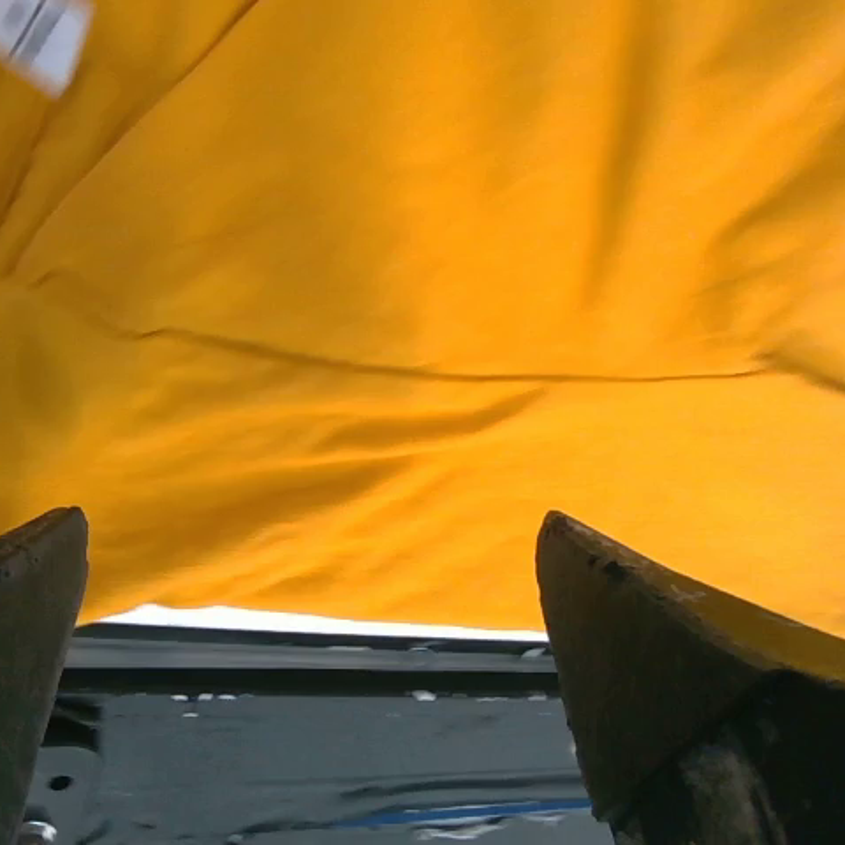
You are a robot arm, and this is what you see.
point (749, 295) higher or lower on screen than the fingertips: higher
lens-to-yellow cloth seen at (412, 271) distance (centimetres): 17.6
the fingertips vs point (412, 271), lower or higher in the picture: lower
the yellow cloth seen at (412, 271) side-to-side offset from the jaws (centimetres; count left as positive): -2.5
